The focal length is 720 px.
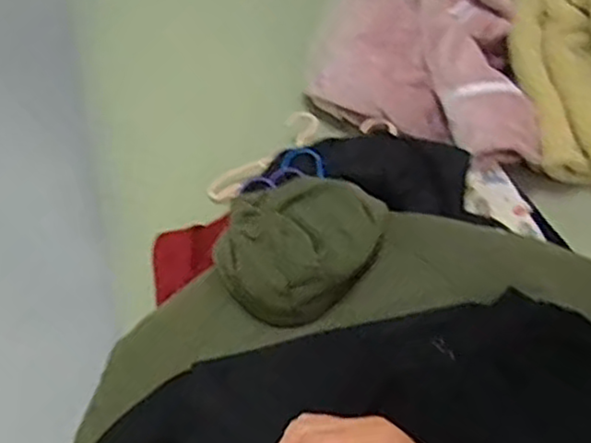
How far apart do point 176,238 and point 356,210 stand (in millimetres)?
276

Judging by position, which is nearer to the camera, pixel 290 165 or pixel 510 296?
pixel 510 296

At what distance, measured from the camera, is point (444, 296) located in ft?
2.78

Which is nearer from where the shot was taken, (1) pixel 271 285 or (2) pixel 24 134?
(1) pixel 271 285

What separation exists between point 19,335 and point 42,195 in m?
0.50

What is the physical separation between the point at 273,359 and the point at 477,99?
51.2 cm

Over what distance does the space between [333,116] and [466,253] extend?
37.2cm

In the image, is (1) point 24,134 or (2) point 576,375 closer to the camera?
(2) point 576,375

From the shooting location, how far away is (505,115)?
41.26 inches

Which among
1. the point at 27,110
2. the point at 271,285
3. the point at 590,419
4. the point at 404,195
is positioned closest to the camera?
the point at 590,419

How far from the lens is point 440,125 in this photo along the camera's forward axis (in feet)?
3.55

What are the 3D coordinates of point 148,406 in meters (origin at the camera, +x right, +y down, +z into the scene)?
(-0.162, 0.204, 0.799)

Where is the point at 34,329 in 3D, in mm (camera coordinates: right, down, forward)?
(-920, 380, 2526)

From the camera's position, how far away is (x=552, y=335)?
759mm

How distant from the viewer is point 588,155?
106.6 cm

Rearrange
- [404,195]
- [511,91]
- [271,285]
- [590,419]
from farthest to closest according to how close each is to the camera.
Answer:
[511,91]
[404,195]
[271,285]
[590,419]

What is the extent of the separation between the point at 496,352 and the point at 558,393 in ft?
0.23

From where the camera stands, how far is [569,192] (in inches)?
42.76

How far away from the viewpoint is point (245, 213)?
0.84 metres

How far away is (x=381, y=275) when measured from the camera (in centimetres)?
83.8

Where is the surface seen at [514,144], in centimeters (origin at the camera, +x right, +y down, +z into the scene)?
(31.5, -11.2, 105.0)

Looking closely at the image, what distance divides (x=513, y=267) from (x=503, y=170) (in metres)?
0.20

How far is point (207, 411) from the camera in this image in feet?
2.56
